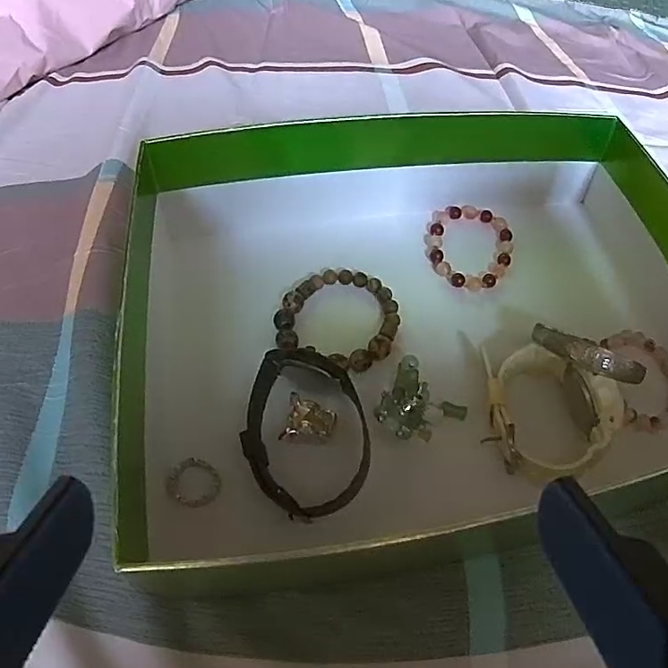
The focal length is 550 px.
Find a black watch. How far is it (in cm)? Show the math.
Location: (276, 359)
Edge pixels: (290, 517), (326, 356)
Size in the image = √((326 - 290)² + (517 - 356)²) = 165 px
True size ≈ 7.0 cm
Depth = focal length · true size / size in the image = 550 · 7.0 / 165 = 23.3 cm
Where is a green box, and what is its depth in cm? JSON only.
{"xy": [390, 141], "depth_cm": 28.0}
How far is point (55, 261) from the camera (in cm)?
31.1
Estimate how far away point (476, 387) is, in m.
0.259
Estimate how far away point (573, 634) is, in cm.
18.8
